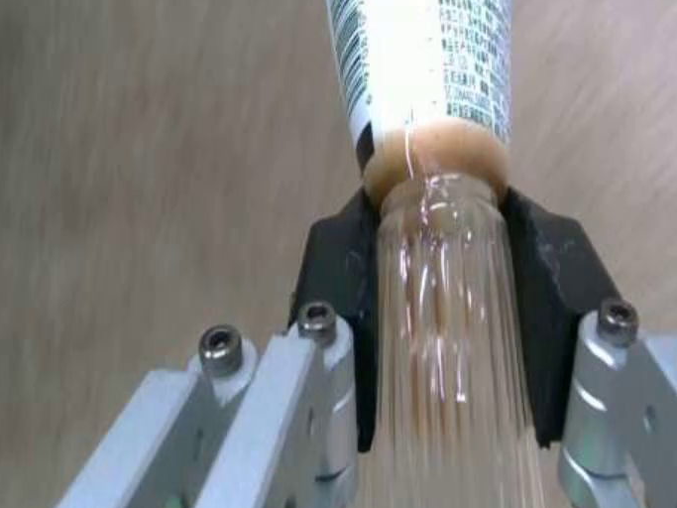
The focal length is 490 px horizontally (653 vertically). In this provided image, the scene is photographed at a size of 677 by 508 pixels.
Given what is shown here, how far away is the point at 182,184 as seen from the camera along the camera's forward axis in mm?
335

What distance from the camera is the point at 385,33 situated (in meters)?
0.117

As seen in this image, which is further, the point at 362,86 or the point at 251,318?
the point at 251,318

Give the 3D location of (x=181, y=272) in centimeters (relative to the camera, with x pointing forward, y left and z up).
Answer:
(31.5, 9.6, -0.8)

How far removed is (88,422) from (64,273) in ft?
0.241

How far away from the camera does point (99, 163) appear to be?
1.122 feet

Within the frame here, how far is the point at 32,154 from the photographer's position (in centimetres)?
34.5

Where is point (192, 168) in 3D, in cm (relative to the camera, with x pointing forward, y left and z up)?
(33.9, 9.7, 4.4)

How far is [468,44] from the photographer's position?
0.113m

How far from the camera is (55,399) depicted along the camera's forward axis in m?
0.292

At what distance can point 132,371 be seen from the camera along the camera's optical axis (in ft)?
0.972

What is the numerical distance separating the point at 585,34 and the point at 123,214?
0.365m

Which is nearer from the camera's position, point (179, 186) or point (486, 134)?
point (486, 134)

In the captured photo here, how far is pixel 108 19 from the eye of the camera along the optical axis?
38.5cm

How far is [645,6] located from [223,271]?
1.260 feet

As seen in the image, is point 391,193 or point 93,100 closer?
point 391,193

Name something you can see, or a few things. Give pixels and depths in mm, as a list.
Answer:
- bottle (424, 52): 113 mm

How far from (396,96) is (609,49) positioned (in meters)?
0.344
